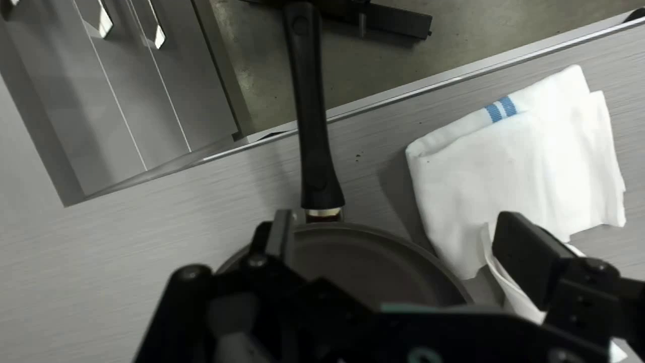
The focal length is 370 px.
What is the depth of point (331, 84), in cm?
133.4
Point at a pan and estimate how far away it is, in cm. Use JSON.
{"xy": [377, 265], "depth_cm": 42.4}
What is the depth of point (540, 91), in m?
0.361
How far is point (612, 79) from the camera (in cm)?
35.8
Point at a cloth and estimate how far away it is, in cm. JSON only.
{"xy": [520, 158], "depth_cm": 37.3}
